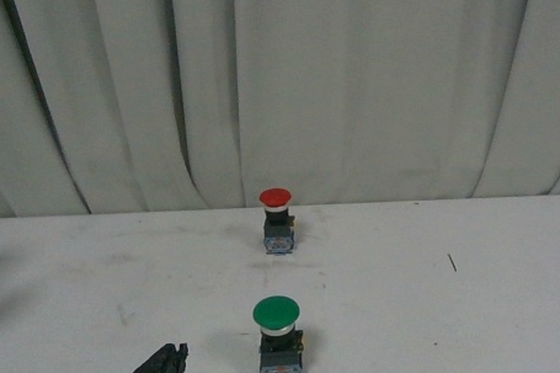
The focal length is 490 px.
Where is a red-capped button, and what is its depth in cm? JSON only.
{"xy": [275, 198], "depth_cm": 57.5}
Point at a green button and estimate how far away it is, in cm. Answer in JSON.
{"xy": [277, 313], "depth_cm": 39.5}
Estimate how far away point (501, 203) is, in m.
0.702
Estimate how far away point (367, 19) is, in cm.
56.0
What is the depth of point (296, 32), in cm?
56.4
